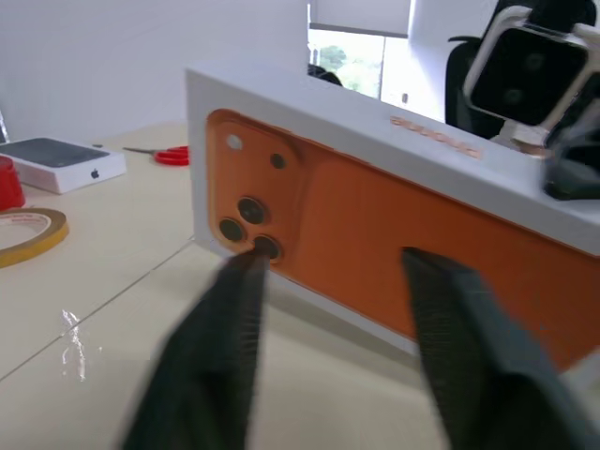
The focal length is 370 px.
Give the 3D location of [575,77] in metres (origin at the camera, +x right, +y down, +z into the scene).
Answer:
(0.124, -0.067, 0.164)

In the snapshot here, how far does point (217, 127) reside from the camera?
156mm

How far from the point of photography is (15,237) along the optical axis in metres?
0.32

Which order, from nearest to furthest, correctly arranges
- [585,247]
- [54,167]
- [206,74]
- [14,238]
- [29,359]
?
1. [585,247]
2. [206,74]
3. [29,359]
4. [14,238]
5. [54,167]

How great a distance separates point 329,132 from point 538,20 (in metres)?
0.12

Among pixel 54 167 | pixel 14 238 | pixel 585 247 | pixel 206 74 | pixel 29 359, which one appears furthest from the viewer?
pixel 54 167

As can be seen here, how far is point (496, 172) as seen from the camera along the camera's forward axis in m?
0.12

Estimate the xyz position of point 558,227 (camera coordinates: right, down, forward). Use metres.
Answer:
(0.078, 0.000, 0.109)

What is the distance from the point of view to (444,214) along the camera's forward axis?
4.91 inches

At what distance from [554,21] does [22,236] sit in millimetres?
404

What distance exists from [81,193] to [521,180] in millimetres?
442

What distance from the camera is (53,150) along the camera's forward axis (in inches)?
18.99

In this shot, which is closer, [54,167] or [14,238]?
[14,238]

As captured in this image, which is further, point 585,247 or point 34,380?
point 34,380

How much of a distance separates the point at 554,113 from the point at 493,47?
0.140ft

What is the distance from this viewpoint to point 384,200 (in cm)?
13.5

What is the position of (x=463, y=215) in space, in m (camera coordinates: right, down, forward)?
(0.054, -0.004, 0.122)

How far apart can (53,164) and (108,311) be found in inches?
11.05

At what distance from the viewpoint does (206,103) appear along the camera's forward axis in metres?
0.15

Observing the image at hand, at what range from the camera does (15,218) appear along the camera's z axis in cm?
34.3

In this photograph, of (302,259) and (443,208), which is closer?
(443,208)

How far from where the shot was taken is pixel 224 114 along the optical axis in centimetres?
15.2

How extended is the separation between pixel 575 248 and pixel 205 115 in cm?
14.2
